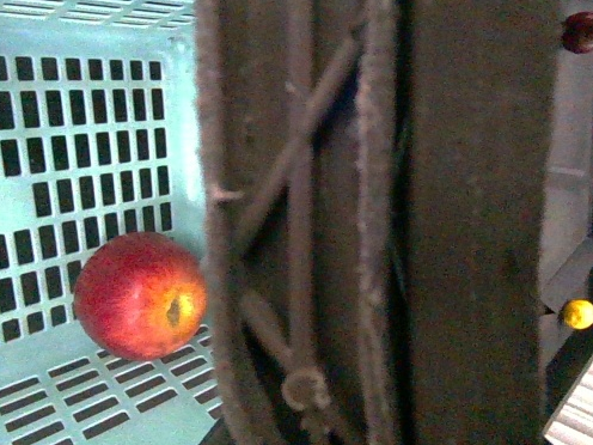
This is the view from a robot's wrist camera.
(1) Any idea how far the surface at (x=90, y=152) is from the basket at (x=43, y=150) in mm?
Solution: Estimated: 27 mm.
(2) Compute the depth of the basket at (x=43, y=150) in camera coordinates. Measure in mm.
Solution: It's about 286 mm away.
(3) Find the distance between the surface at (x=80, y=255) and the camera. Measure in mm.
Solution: 309 mm or so.
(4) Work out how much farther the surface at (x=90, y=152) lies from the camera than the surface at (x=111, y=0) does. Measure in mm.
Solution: Just about 74 mm.
